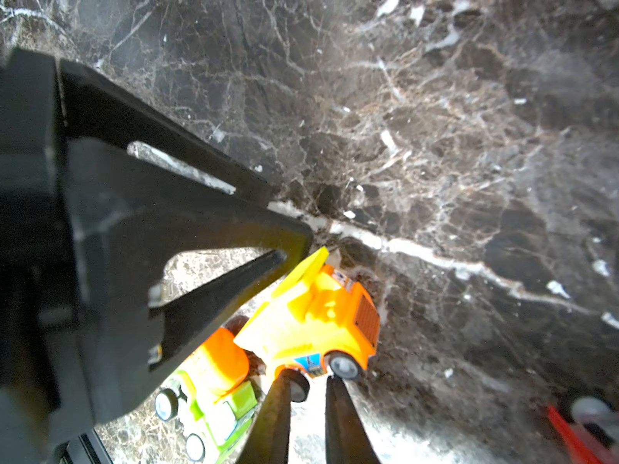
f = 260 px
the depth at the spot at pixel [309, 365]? Somewhere near 91 millimetres.
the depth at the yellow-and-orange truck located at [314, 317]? Somewhere near 86 millimetres.
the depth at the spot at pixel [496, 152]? Somewhere near 98 millimetres.
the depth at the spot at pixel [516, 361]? Somewhere near 93 millimetres.
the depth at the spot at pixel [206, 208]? Somewhere near 60 millimetres.
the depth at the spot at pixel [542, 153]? Somewhere near 93 millimetres.
